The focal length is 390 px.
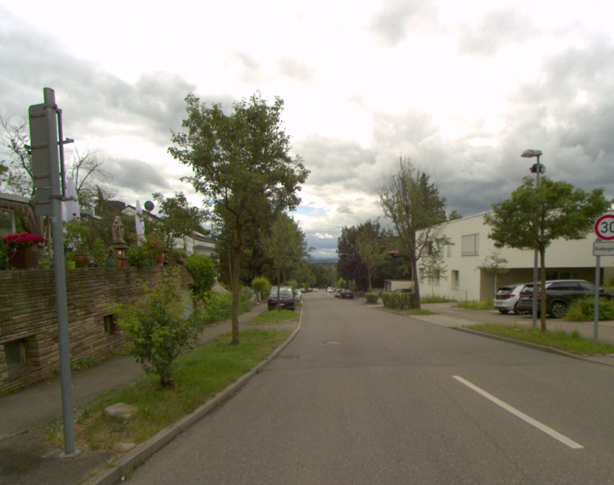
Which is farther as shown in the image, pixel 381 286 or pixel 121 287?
pixel 381 286

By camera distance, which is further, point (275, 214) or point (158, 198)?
point (275, 214)

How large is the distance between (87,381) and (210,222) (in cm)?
436

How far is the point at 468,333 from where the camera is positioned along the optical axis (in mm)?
12263

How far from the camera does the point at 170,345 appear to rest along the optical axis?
17.1ft

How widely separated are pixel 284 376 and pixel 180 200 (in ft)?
16.5

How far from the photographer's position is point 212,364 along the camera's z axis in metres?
7.57

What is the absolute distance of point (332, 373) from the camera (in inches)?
293

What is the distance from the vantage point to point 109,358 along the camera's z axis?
9.56 metres

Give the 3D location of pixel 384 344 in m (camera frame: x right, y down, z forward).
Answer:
(2.27, 2.90, 10.64)

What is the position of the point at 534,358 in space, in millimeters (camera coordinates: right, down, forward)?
(5264, 2638, 8141)

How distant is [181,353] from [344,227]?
5916cm

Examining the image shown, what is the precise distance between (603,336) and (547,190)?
17.3ft

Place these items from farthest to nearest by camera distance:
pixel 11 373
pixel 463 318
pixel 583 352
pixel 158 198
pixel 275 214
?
pixel 463 318, pixel 275 214, pixel 158 198, pixel 583 352, pixel 11 373

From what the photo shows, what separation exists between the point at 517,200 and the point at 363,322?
31.3 feet

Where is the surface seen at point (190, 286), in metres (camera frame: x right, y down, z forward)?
(-4.87, 1.99, 17.47)

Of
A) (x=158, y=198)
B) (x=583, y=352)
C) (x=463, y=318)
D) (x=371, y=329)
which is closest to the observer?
(x=583, y=352)

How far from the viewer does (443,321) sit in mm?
17526

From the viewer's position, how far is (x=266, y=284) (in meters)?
44.0

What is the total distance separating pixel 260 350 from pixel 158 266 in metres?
6.08

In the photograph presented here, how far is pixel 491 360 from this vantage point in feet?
26.3

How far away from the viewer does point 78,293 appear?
8785mm

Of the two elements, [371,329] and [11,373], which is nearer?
[11,373]
